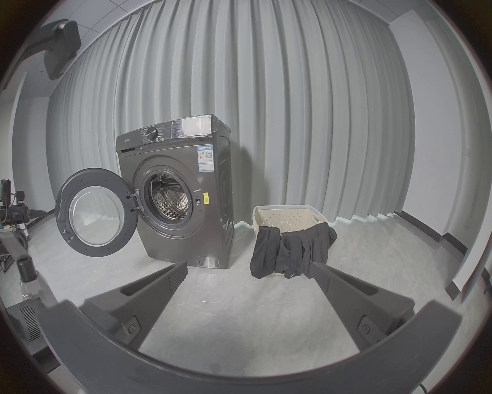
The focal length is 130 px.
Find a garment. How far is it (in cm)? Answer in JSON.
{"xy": [262, 266], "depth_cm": 57.6}
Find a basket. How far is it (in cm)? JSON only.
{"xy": [289, 218], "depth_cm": 84.6}
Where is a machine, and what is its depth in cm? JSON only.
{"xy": [168, 188], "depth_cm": 91.9}
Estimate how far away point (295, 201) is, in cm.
116.6
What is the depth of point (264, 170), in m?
1.151
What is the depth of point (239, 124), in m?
1.022
